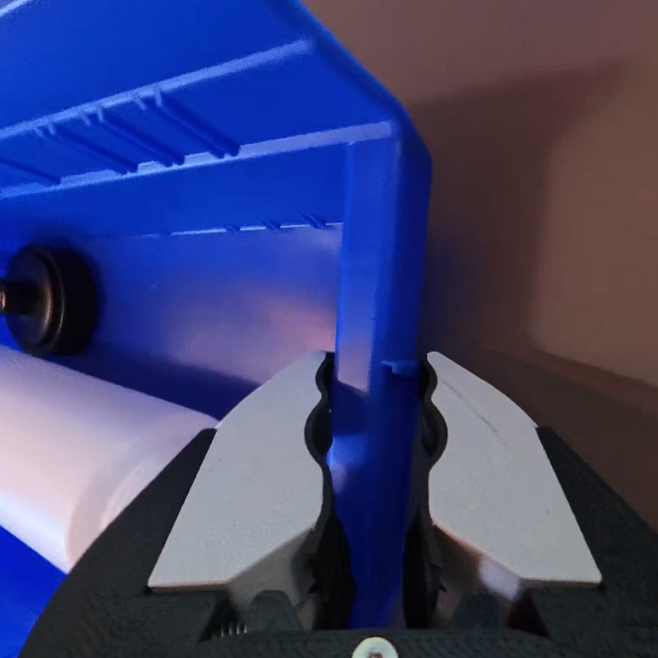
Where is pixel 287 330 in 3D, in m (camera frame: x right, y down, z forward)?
(-0.016, 0.002, 0.182)

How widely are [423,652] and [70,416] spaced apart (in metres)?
0.167

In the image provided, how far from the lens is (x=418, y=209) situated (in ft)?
0.391

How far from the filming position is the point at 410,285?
0.120 metres

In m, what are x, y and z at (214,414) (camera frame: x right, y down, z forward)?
(-0.055, 0.044, 0.205)

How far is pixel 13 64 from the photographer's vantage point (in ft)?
0.418

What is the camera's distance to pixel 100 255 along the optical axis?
0.839ft

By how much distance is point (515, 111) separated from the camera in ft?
0.458

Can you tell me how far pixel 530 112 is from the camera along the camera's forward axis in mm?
137

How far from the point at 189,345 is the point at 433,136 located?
147 mm

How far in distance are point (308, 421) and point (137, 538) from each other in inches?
1.59

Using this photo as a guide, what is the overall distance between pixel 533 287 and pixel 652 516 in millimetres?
81

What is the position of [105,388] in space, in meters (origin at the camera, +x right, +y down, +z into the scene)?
(-0.096, 0.028, 0.188)

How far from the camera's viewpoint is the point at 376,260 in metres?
0.110

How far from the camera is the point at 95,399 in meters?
0.176

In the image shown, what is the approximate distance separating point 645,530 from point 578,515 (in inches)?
0.43

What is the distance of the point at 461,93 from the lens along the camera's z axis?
0.151m

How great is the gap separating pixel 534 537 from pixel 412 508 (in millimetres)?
87
